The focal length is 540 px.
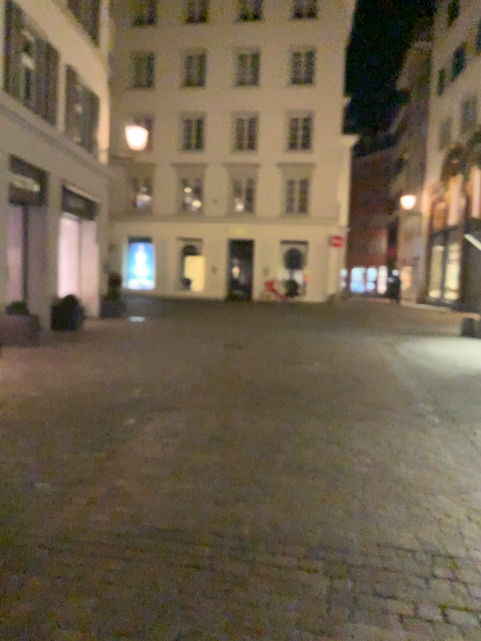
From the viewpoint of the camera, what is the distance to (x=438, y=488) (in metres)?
3.63

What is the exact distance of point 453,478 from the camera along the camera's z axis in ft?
12.5

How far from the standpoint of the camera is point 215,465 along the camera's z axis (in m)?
3.82

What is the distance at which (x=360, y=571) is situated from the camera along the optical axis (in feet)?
8.43

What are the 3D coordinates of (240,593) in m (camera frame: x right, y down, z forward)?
(0.00, 1.21, 2.34)

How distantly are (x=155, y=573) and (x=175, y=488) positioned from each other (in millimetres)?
962

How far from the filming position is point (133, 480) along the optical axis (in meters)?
3.53

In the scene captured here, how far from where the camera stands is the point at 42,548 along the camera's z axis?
2.68 metres

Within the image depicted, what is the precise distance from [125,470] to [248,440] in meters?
1.09

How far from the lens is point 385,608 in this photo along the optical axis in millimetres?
2305

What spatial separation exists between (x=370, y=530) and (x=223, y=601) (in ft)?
3.42

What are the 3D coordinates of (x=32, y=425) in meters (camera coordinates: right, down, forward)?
(-1.75, 0.95, 4.57)

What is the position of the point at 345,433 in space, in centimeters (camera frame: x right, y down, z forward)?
(91, 103, 466)

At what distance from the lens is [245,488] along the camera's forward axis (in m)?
3.45

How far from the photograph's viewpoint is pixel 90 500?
3.22 m
